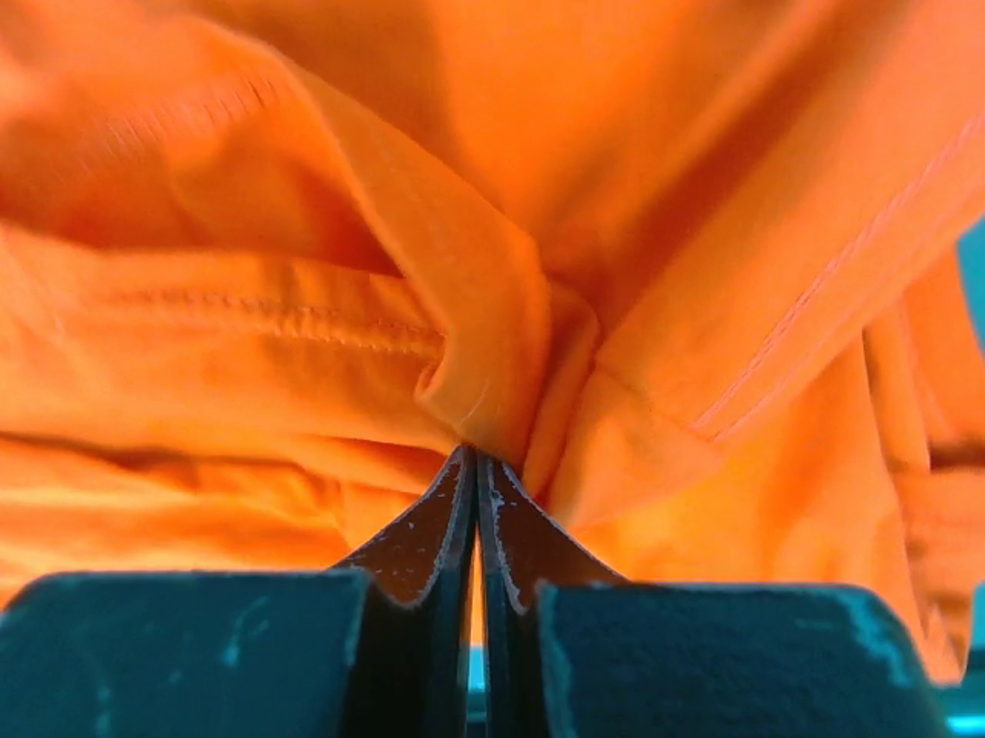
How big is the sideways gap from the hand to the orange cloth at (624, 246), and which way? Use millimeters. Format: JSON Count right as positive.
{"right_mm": 37}
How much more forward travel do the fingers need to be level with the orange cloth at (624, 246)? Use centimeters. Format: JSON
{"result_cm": 4.3}
